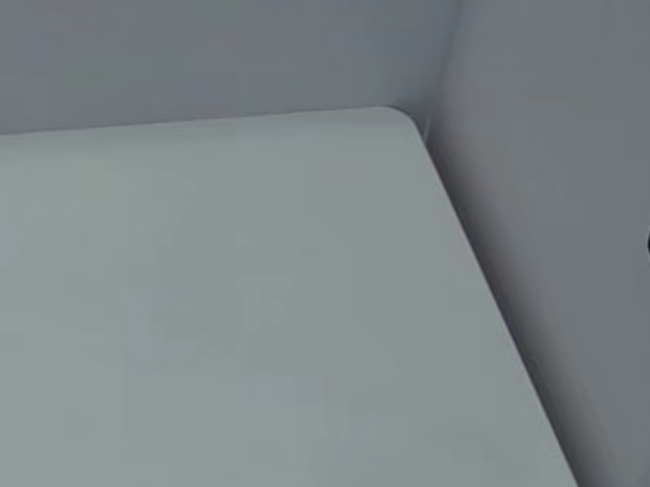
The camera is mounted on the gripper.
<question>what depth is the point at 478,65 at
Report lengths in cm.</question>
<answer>74.5 cm.</answer>
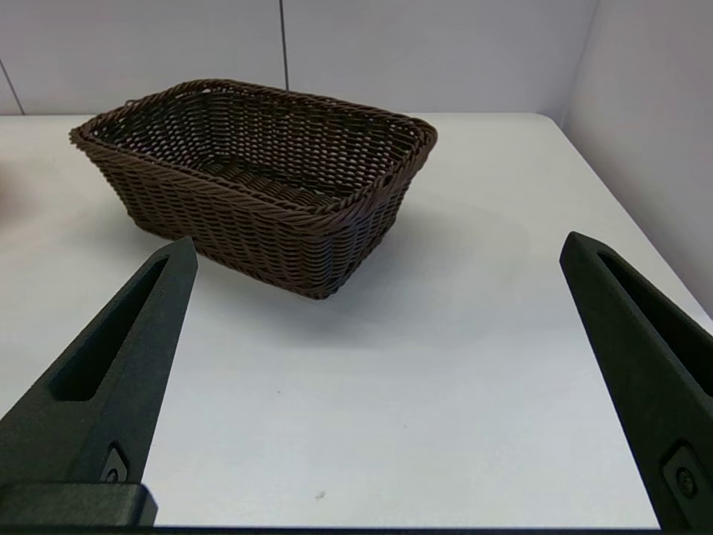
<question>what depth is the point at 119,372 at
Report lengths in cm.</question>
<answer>7.8 cm.</answer>
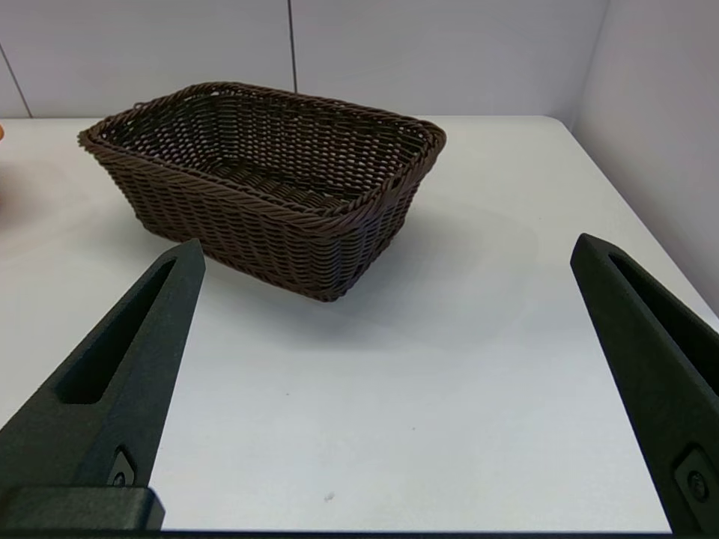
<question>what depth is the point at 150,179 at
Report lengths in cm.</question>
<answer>39.1 cm.</answer>
